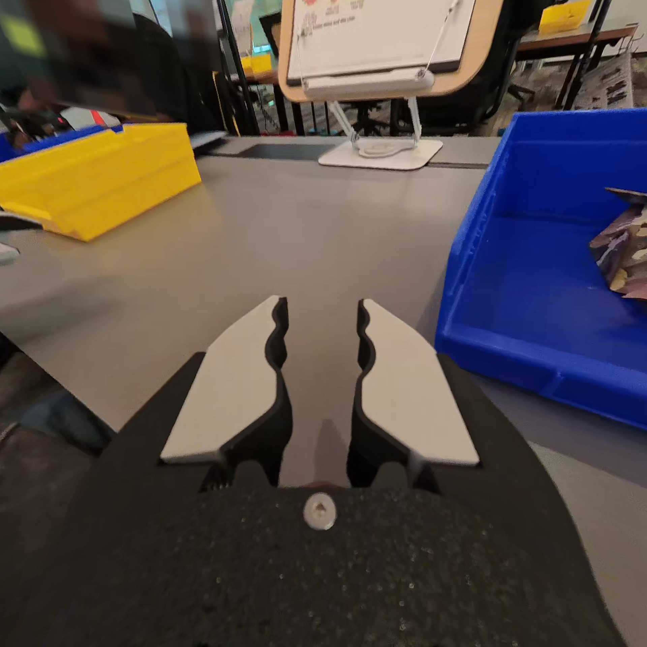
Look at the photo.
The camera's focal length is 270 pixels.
The surface at <544, 572> lies at roughly 1.8 inches from the camera.
Straight-line distance, the surface at <474, 68> to the surface at <431, 221>: 8.5 inches.
The surface at <511, 191> appears at a camera distance of 13.0 inches.
